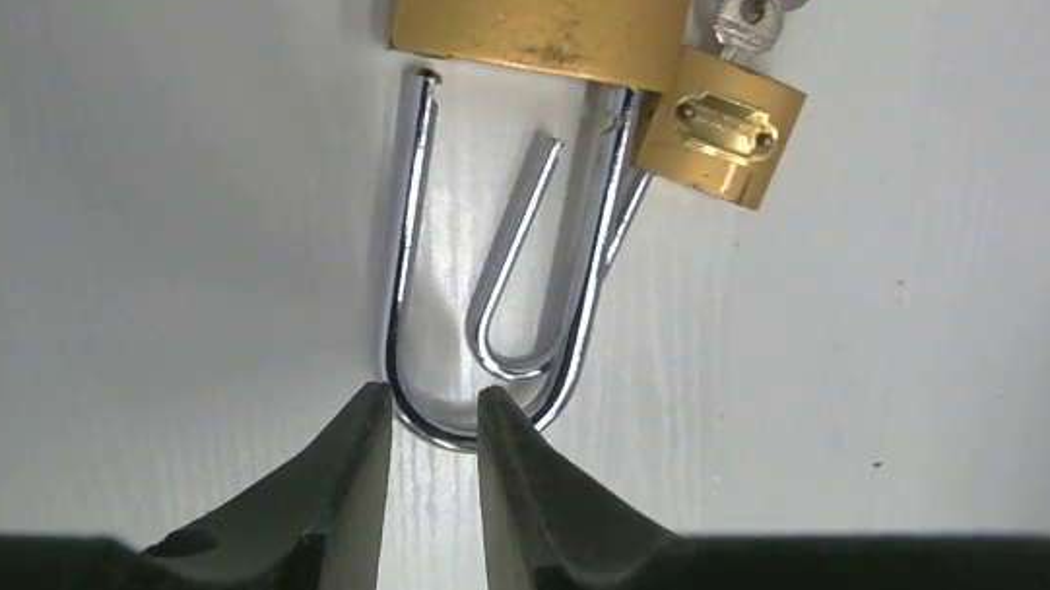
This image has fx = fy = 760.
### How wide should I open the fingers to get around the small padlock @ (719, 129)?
2.9 centimetres.

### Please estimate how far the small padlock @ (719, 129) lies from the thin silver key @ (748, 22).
2.4 centimetres.

